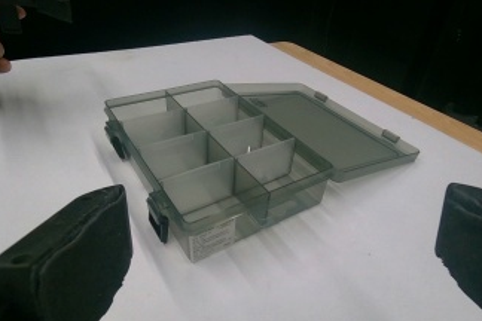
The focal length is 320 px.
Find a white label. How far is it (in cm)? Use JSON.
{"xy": [217, 238], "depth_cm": 22.6}
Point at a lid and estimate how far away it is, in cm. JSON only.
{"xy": [360, 147], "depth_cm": 35.4}
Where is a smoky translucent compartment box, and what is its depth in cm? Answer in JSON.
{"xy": [258, 165], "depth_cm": 27.9}
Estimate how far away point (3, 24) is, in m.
0.337
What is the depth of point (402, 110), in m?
0.469
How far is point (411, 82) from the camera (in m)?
1.409
